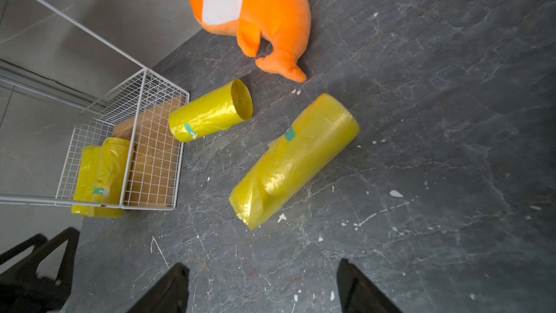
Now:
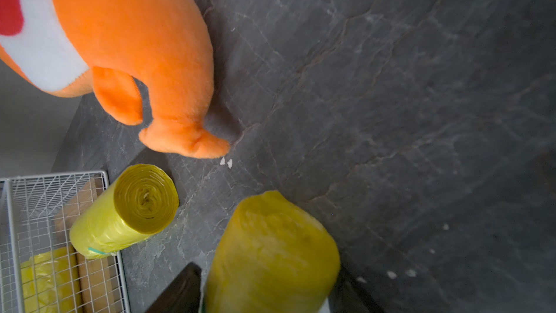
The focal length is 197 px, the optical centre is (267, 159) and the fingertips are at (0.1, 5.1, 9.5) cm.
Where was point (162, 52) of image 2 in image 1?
[293, 20]
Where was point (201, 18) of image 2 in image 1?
[310, 13]
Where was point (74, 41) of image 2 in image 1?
[243, 3]
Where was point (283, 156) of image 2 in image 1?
[333, 89]
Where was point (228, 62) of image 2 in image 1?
[314, 41]
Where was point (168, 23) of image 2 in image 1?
[300, 9]
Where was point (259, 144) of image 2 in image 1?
[320, 83]
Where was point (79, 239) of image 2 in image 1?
[178, 119]
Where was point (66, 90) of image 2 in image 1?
[216, 27]
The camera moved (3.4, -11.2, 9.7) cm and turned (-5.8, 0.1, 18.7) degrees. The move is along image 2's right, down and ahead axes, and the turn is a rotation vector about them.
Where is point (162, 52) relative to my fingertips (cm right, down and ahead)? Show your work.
In image 1: (293, 20)
Lens distortion: small, but non-square pixels can throw off triangulation
Depth by eye ≈ 10.4 cm
Right of the camera ≈ -5.5 cm
Down from the camera ≈ -5.3 cm
Offset = (right, down, depth) − fingertips = (-5.5, -5.3, 10.4) − (0.1, 5.1, 9.5) = (-5.6, -10.4, 0.9) cm
Would closing now pinch that exact spot? no
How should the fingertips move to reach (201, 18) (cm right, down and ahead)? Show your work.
In image 1: (310, 13)
Lens distortion: small, but non-square pixels can throw off triangulation
Depth by eye ≈ 12.0 cm
Right of the camera ≈ -4.0 cm
Down from the camera ≈ -8.0 cm
Offset = (right, down, depth) − fingertips = (-4.0, -8.0, 12.0) − (0.1, 5.1, 9.5) = (-4.1, -13.1, 2.5) cm
Would closing now pinch that exact spot? no
